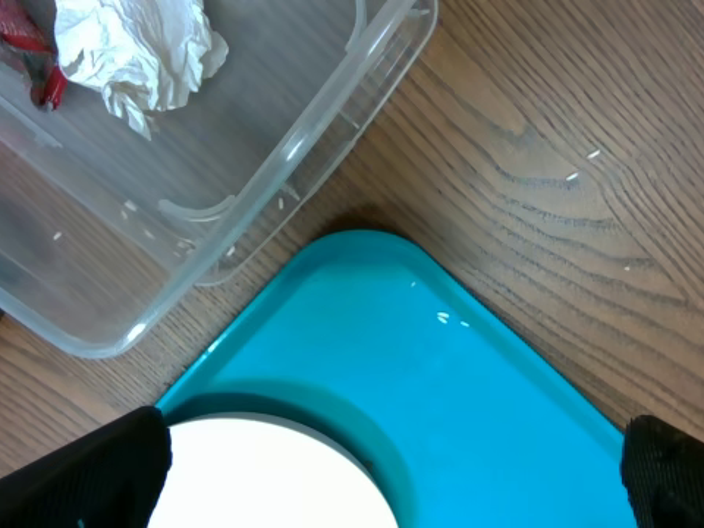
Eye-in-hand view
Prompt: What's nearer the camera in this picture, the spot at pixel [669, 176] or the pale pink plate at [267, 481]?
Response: the spot at pixel [669, 176]

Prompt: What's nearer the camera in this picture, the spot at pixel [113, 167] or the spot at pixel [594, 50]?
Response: the spot at pixel [594, 50]

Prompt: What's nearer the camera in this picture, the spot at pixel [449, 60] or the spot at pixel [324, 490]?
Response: the spot at pixel [449, 60]

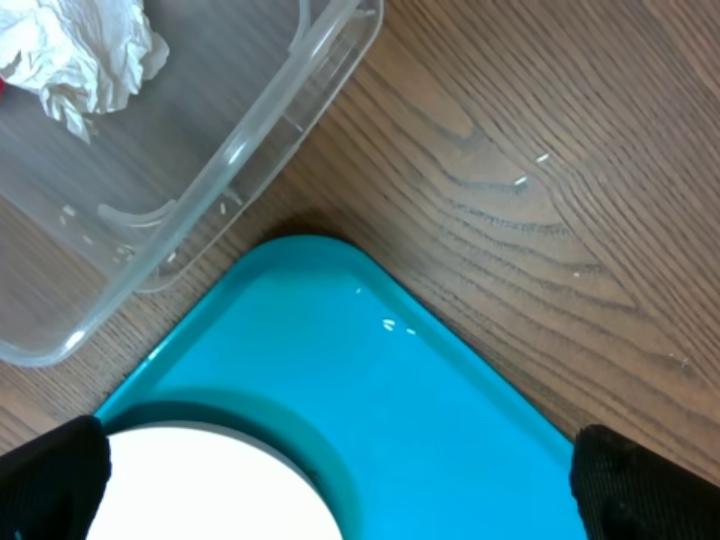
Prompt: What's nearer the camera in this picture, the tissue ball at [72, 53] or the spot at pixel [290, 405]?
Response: the tissue ball at [72, 53]

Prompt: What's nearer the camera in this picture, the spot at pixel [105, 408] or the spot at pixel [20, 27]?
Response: the spot at pixel [20, 27]

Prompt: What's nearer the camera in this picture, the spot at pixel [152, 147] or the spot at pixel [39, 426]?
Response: the spot at pixel [152, 147]

